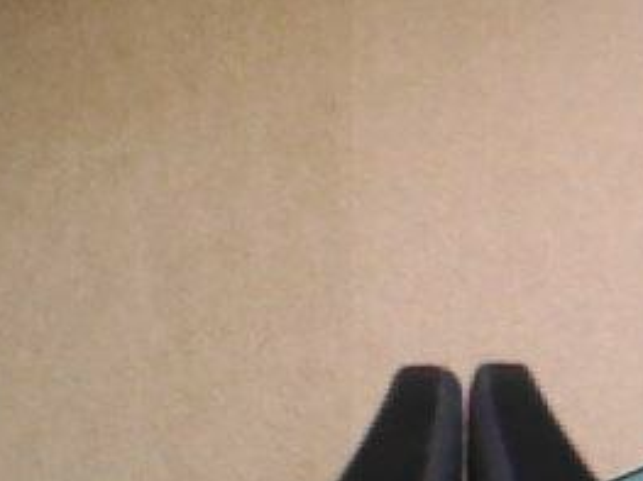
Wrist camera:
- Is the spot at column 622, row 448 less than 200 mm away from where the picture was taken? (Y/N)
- N
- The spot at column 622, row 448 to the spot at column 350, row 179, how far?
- 91 mm
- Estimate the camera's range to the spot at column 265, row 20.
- 318 mm
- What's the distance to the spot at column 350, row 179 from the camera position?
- 297 mm
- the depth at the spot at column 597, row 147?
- 277 mm
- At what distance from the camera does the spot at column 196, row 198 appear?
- 310 mm
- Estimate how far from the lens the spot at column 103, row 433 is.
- 301 mm
